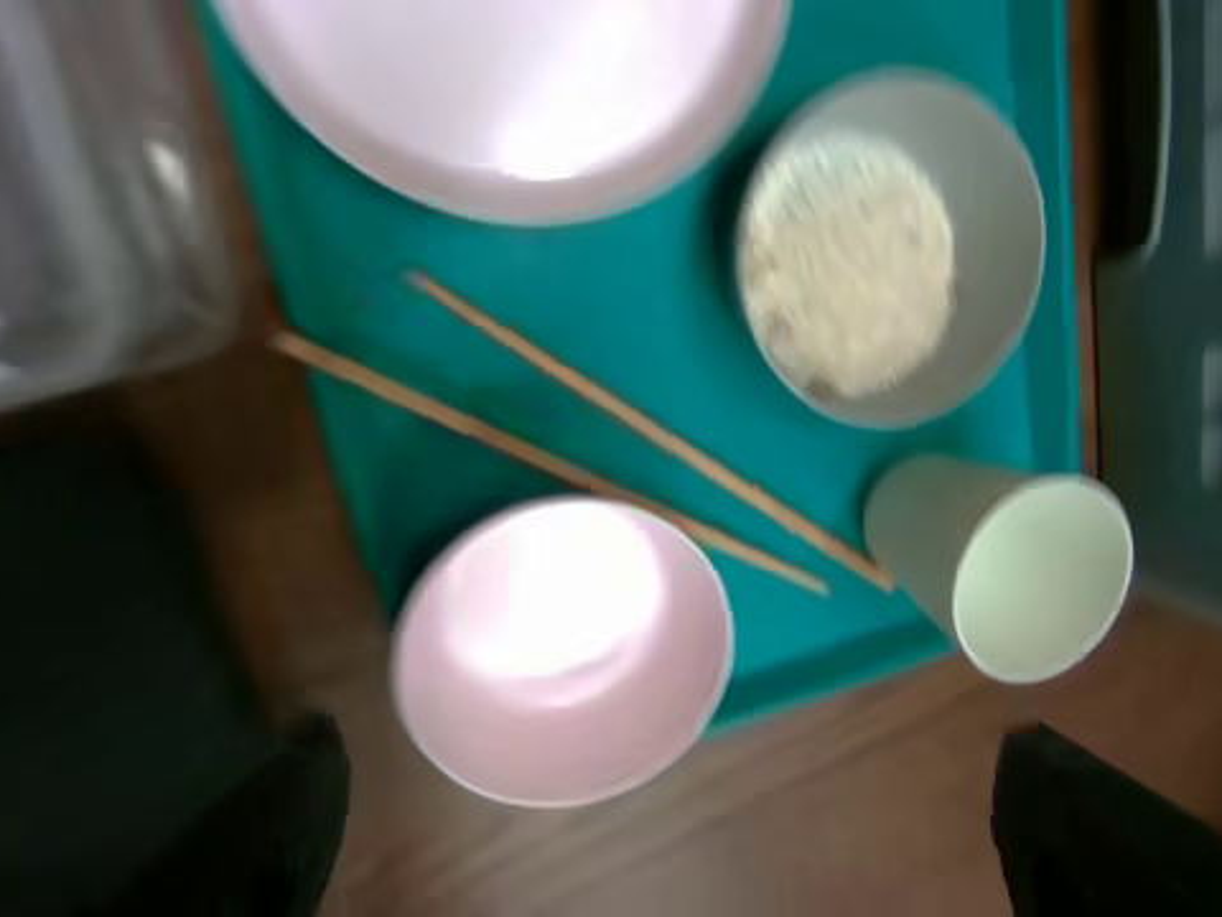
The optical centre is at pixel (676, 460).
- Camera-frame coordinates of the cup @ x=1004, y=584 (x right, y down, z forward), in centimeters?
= [12.6, 4.7, 31.5]
